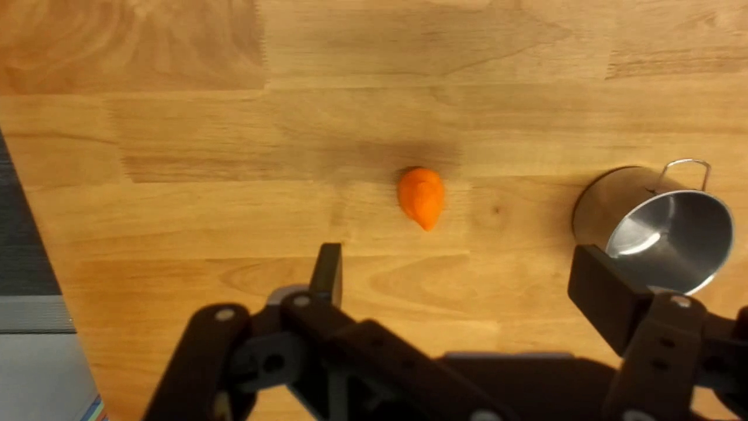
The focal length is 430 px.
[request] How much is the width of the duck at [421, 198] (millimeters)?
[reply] Approx. 40 millimetres
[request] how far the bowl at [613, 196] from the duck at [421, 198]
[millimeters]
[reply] Approx. 150 millimetres
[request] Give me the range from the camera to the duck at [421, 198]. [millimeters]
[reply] Approx. 338 millimetres
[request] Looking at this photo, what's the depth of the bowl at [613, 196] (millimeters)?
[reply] Approx. 335 millimetres
